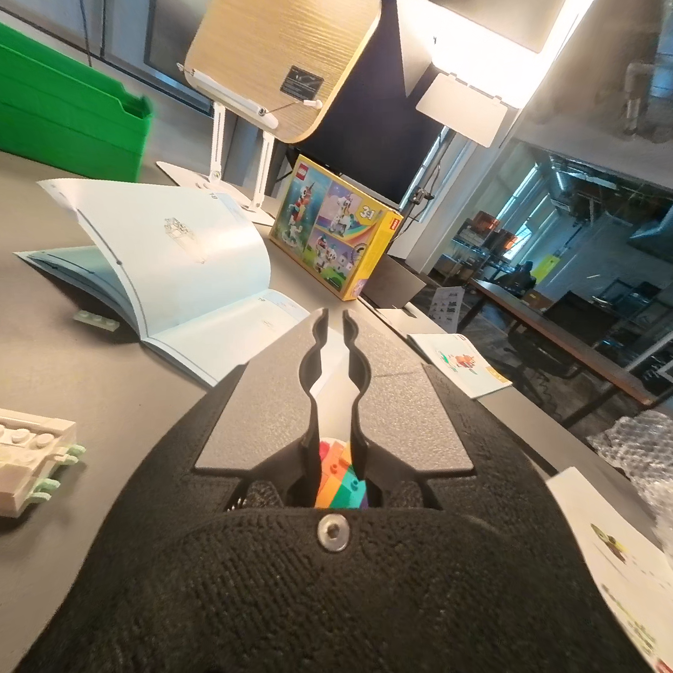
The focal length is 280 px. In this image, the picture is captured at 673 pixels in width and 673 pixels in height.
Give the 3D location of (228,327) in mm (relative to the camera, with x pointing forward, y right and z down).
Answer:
(255, -97, -8)

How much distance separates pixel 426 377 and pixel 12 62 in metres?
0.490

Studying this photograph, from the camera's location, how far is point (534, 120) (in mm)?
4083

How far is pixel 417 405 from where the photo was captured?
0.080 m

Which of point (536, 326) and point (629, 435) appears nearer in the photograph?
point (629, 435)

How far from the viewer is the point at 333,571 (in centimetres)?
4.5

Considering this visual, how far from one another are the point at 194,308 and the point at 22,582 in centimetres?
18.2

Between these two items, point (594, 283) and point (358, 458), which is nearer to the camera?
point (358, 458)

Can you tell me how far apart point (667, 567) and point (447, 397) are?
0.388 metres

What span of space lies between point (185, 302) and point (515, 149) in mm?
5991

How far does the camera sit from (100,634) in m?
0.040

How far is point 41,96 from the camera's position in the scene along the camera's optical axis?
0.303 metres

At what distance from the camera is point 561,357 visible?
232.7 cm

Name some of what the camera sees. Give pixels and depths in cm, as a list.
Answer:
- lego box (335,240): 42.0 cm
- wooden book stand (277,69): 45.1 cm
- open instruction booklet (164,255): 22.3 cm
- rainbow-coloured lego assembly (340,477): 17.6 cm
- mint plate (96,322): 19.4 cm

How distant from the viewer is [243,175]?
2.463 metres

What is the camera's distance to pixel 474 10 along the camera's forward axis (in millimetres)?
333

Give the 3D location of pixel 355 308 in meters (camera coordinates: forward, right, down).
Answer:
(0.431, 0.029, -0.043)

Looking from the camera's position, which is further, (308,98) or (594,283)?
(594,283)
